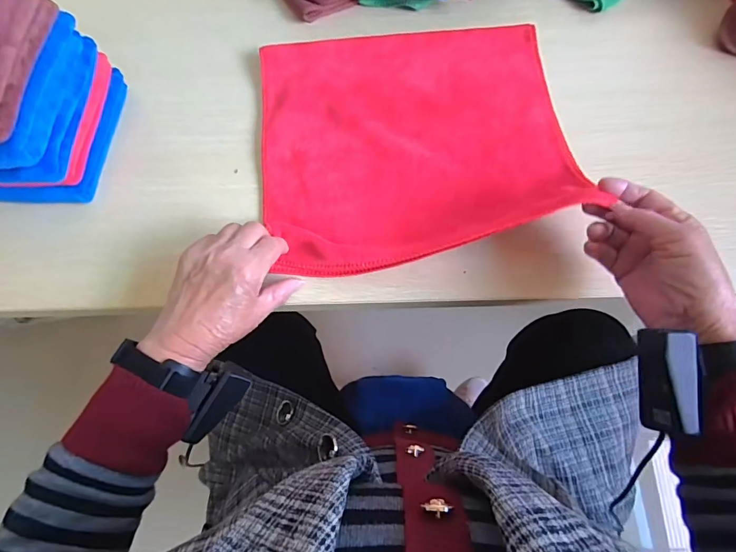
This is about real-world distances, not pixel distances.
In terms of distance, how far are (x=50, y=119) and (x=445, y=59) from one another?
0.426 meters

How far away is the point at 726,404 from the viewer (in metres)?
0.262

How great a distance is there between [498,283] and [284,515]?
1.016 feet

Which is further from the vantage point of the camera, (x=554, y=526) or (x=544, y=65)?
(x=544, y=65)

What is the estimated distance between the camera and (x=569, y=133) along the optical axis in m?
0.465

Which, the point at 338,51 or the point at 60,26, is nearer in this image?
the point at 60,26

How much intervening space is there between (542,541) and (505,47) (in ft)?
1.691

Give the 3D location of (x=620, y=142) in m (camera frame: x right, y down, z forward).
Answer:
(0.278, -0.147, 0.446)

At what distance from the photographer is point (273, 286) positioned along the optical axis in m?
0.377

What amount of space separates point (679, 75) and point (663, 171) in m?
0.144

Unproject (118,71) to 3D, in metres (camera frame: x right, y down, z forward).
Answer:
(-0.304, -0.249, 0.495)

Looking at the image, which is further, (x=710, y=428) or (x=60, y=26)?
(x=60, y=26)

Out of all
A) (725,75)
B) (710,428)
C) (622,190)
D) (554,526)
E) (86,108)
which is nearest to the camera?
(554,526)

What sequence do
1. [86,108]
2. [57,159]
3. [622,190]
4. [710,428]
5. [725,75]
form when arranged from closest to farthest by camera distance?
[710,428]
[622,190]
[57,159]
[86,108]
[725,75]

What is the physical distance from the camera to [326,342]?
4.169 ft

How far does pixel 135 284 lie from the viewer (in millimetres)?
419

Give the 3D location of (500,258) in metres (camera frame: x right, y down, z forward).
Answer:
(0.137, -0.018, 0.422)

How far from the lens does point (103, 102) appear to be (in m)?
0.463

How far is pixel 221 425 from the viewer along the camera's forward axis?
0.487 m

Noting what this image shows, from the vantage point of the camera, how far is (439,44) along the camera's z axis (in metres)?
0.500

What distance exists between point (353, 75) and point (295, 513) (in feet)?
1.520

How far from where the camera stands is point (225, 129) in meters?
0.478

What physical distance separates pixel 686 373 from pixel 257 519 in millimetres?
280
